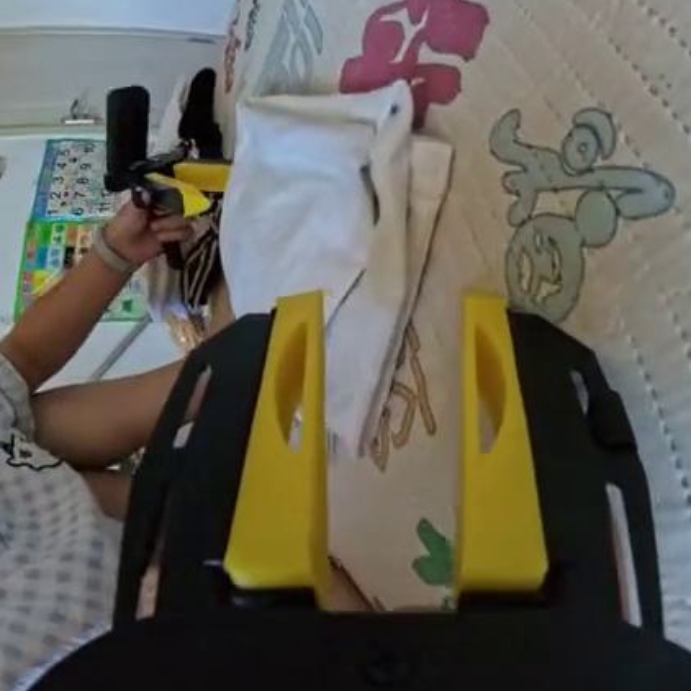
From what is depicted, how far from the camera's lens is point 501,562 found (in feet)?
0.201

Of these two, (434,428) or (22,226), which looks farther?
(22,226)

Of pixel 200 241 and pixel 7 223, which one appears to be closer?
pixel 200 241

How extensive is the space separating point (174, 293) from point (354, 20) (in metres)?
0.672

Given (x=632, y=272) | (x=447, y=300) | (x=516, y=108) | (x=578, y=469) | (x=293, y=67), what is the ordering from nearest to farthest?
(x=578, y=469) < (x=632, y=272) < (x=516, y=108) < (x=447, y=300) < (x=293, y=67)

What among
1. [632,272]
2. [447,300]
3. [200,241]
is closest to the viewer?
[632,272]

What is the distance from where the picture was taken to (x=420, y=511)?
0.673ft

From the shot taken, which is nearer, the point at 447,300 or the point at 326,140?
the point at 447,300

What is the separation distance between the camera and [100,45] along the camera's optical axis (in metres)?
2.344

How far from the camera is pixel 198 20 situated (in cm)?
254.2

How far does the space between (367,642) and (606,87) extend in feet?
0.446

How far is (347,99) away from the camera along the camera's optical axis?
0.226m

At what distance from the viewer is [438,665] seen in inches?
1.83

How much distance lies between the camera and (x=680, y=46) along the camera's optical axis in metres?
0.078

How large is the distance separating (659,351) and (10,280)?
2.335m

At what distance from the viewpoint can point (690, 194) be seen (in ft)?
0.278

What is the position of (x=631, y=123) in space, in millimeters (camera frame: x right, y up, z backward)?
(74, 57, -96)

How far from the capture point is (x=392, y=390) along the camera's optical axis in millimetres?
223

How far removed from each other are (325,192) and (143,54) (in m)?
3.094

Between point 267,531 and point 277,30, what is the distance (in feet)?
1.506

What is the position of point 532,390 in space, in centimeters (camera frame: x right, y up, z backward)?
(3.6, -0.9, -8.5)

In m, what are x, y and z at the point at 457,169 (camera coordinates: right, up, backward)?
(0.043, 0.068, -0.166)

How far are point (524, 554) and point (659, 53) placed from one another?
4.66 inches
